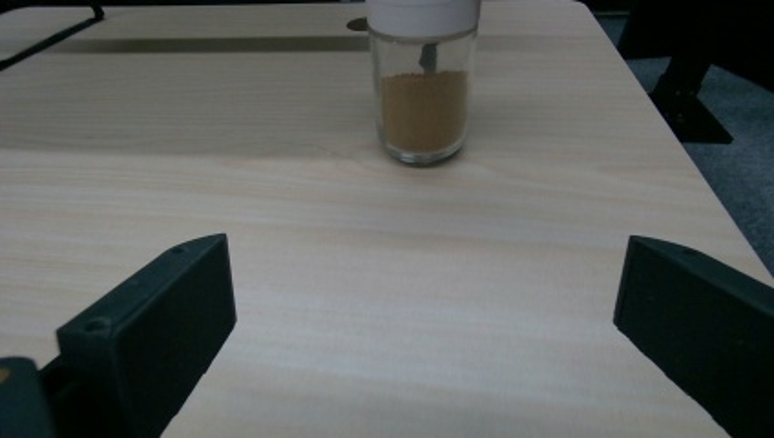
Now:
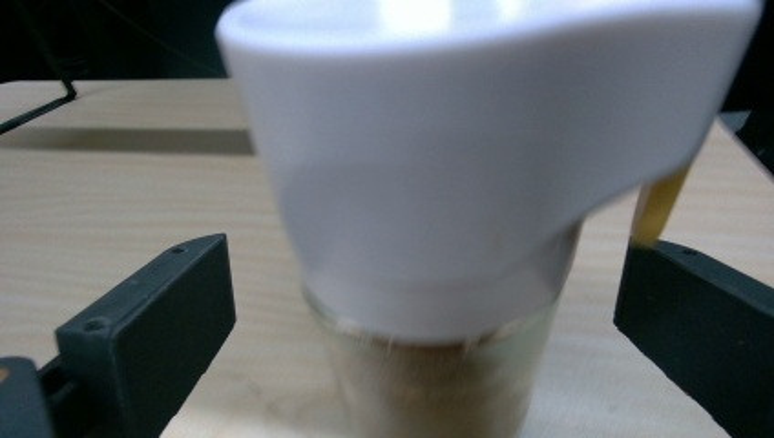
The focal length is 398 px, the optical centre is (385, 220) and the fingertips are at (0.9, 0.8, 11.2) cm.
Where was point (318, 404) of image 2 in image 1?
[364, 149]
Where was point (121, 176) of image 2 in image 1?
[185, 66]
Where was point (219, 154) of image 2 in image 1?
[254, 51]
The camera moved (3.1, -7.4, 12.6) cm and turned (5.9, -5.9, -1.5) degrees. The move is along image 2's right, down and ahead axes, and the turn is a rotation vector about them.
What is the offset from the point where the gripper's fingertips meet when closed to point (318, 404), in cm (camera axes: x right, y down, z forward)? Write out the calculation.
Match in image 1: (364, 149)
Lens distortion: small
With the camera's turn undone = (364, 149) rotated by (-5.9, 5.9, 1.5) degrees = (406, 191)
Disparity in y = 191 - 404 = -213 px
Pixels from centre = 191 - 220 = -29 px
Depth = (focal length * move down - pixels from centre * move ahead) / disparity = (398 * (-7.4) - (-29) * 12.6) / (-213) = (-2945.2 - (-365.4)) / (-213) = -2579.8 / (-213) = 12.1 cm
Right of the camera = (x - centre x) * depth / focal length = (318 - 385) * 12.1 / 398 = -2.0 cm
Down from the camera = (y - centre y) * depth / focal length = (404 - 220) * 12.1 / 398 = 5.6 cm
From the fingertips = (right, down, depth) - fingertips = (-2.0, 5.6, 12.1) - (0.9, 0.8, 11.2) = (-2.9, 4.8, 0.9) cm
Would the fingertips close on that exact spot? no
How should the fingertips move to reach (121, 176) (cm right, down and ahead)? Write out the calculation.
Match in image 1: (185, 66)
Lens distortion: small
With the camera's turn undone = (185, 66) rotated by (-5.9, 5.9, 1.5) degrees = (243, 113)
Disparity in x = 243 - 121 = 122 px
Pixels from centre = 243 - 385 = -142 px
Depth = (focal length * move right - pixels from centre * move ahead) / disparity = (398 * 3.1 - (-142) * 12.6) / 122 = (1233.8 - (-1789.2)) / 122 = 3023 / 122 = 24.8 cm
Right of the camera ≈ -16.6 cm
Down from the camera ≈ -2.8 cm
From the fingertips = (right, down, depth) - fingertips = (-16.6, -2.8, 24.8) - (0.9, 0.8, 11.2) = (-17.5, -3.6, 13.6) cm
Would the fingertips close on that exact spot? no
